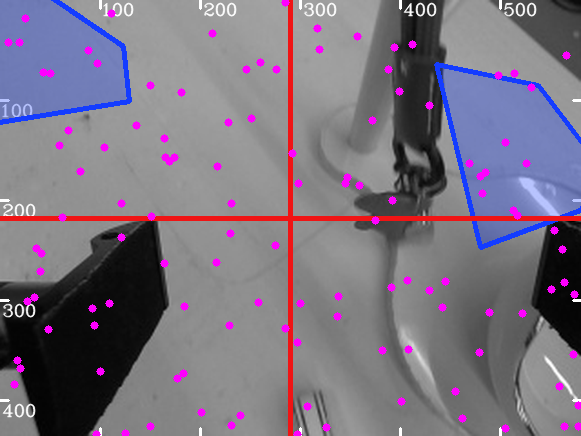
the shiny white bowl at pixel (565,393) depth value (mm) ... 208
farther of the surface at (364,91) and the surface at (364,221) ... surface at (364,221)
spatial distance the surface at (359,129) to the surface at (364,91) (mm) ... 29
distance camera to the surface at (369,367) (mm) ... 231
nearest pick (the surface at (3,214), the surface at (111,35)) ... surface at (3,214)
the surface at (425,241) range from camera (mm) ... 239
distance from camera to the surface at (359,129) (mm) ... 236
